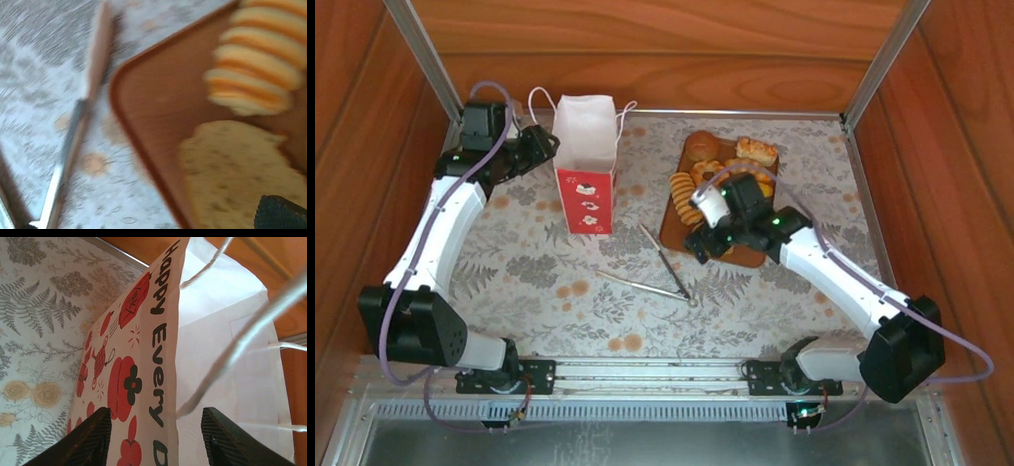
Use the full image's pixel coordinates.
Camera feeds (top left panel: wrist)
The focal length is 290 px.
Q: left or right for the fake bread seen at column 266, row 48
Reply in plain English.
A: Relative to my fingers, the fake bread seen at column 266, row 48 is on my right.
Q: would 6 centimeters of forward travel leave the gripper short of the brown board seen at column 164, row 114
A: Yes
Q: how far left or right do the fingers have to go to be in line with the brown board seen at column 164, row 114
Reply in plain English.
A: The lateral move that lines the hand up with the brown board seen at column 164, row 114 is 3.8 centimeters right.
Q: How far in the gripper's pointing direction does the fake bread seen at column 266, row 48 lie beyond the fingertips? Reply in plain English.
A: In the gripper's forward direction, the gap from the tips to the fake bread seen at column 266, row 48 measures 14.0 centimeters.
